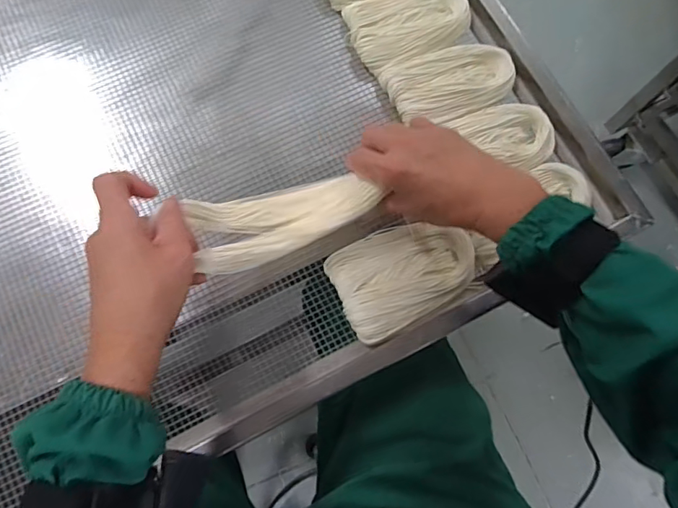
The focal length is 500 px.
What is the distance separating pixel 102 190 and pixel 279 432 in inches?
32.58

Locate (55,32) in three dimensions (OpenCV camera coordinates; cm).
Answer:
(-32.0, -25.1, 55.4)

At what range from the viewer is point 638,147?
1.199 m

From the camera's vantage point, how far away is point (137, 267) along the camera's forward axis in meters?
0.316

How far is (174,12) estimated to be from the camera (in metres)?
0.561

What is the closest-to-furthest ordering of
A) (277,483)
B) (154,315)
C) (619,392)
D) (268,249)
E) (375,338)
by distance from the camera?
(154,315)
(619,392)
(268,249)
(375,338)
(277,483)

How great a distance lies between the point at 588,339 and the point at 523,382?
80.8cm

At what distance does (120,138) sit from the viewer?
517mm

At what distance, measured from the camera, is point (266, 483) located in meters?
1.054

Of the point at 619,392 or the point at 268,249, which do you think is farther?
the point at 268,249

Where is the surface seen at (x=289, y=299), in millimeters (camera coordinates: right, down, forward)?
(-48, 44, 478)

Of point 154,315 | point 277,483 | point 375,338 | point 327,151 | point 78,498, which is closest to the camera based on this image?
point 78,498

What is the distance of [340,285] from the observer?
0.469m

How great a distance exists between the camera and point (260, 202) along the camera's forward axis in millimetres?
452

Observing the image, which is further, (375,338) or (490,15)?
(490,15)

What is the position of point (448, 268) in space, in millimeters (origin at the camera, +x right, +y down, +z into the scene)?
(104, 14, 483)

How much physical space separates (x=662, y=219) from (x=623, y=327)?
1.185 metres

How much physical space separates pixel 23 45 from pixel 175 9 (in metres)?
0.173

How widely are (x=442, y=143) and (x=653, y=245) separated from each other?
3.883 feet

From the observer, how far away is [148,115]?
523mm

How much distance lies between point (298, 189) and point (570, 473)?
36.37 inches

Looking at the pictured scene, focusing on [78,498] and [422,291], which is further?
[422,291]

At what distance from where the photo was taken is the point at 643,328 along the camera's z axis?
0.329m
